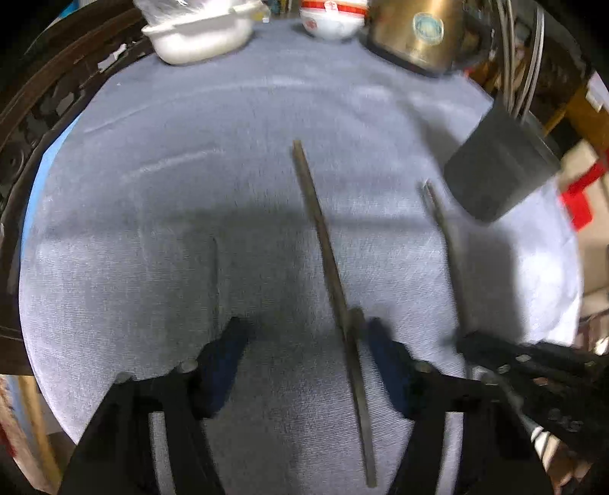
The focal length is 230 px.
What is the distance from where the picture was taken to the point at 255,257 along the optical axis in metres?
0.136

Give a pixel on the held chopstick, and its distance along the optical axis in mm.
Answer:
[454, 262], 151 mm

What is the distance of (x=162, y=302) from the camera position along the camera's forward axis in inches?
4.75

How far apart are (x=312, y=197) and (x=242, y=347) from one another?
4.05 inches

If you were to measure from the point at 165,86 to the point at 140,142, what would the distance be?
116 millimetres

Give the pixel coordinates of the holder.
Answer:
(499,171)

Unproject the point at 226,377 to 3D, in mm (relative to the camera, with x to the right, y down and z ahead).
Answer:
(-29, 44, 78)

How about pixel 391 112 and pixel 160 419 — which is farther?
pixel 391 112

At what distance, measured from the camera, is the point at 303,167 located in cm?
16.1

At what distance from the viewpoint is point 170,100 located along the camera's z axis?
18.1 cm

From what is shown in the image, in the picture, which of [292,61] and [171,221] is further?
[292,61]

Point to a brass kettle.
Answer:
[414,34]

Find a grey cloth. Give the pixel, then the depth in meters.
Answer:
(171, 228), 0.136 meters

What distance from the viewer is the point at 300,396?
0.114 m

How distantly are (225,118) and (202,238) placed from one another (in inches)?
4.75

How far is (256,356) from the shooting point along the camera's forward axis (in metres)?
0.119

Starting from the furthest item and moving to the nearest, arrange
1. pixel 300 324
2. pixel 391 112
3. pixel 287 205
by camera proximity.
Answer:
1. pixel 391 112
2. pixel 287 205
3. pixel 300 324

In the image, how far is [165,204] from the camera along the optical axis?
0.461ft

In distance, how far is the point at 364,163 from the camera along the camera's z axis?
170mm

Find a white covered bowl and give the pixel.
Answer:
[198, 34]

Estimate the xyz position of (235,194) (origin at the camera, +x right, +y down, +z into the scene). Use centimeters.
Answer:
(-4.6, -4.5, 14.8)

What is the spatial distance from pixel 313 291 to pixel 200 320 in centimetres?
6.7
